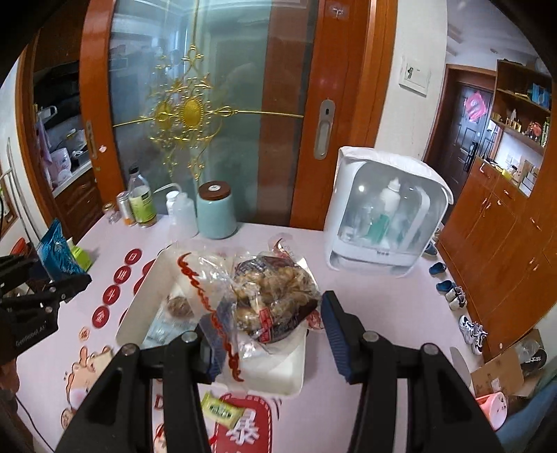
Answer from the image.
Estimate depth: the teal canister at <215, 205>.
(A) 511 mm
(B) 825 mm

(A) 511 mm

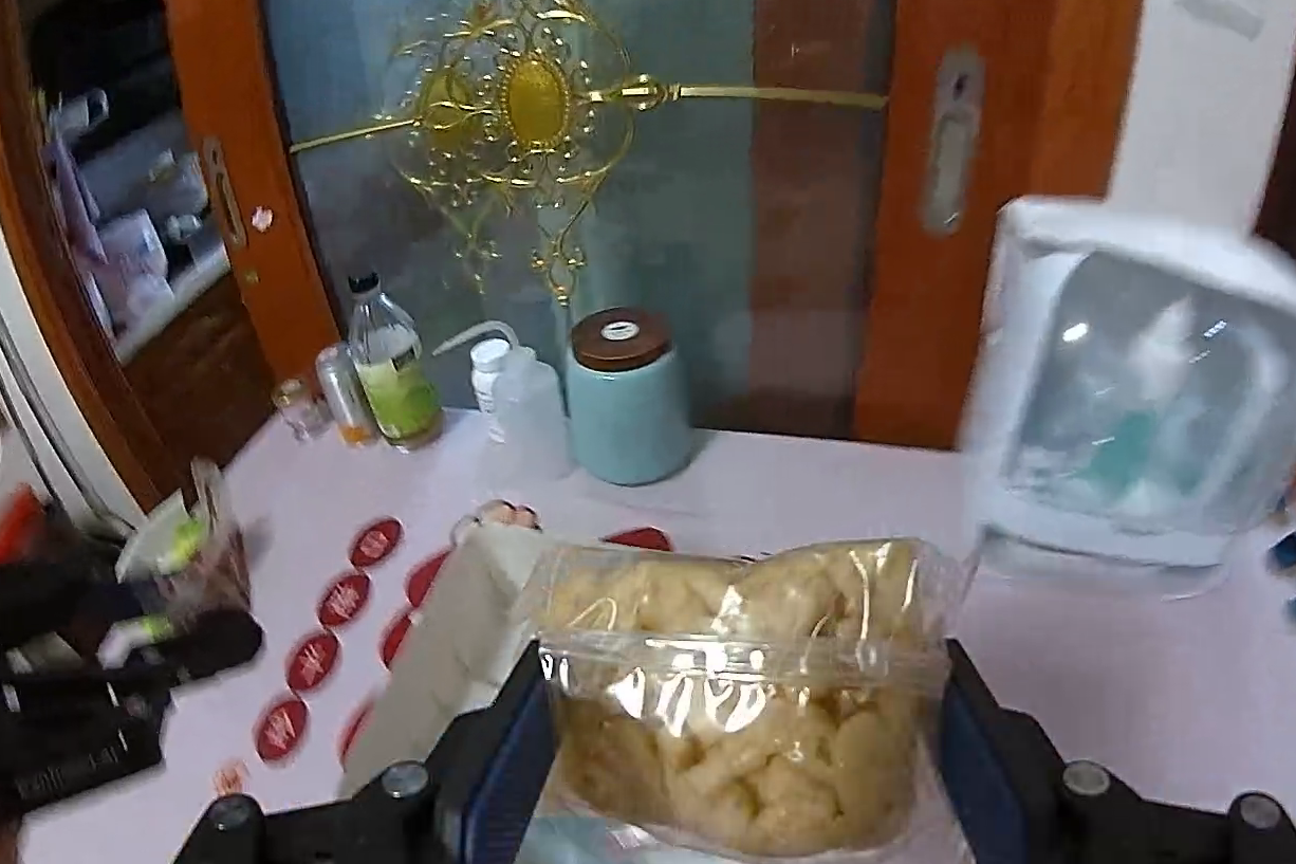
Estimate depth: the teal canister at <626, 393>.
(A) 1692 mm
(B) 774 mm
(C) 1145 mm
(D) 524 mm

(D) 524 mm

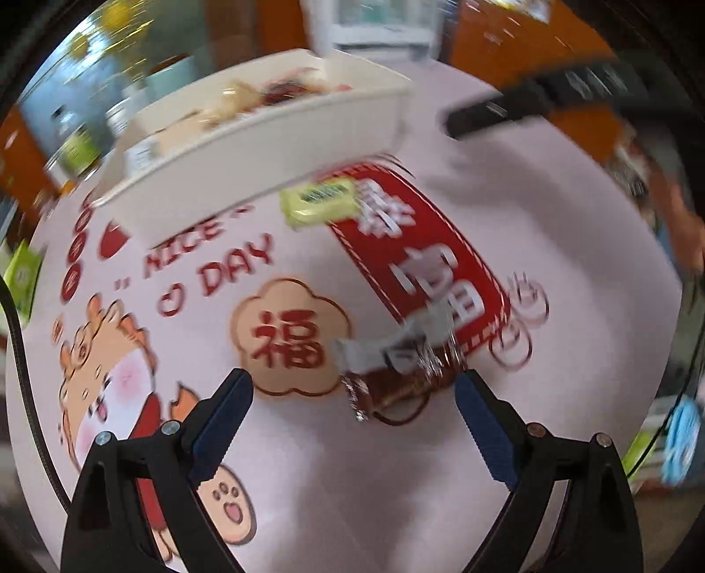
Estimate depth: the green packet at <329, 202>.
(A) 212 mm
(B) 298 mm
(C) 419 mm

(A) 212 mm

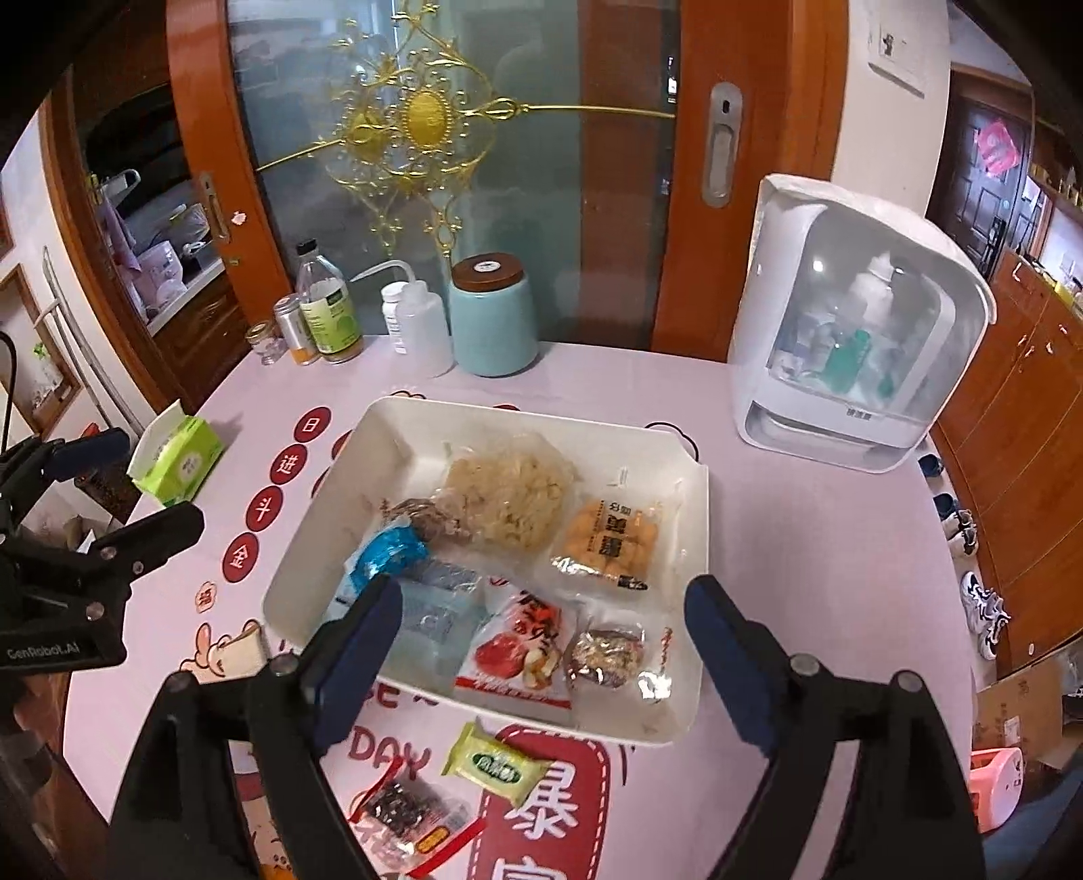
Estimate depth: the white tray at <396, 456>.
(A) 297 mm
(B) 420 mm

(B) 420 mm

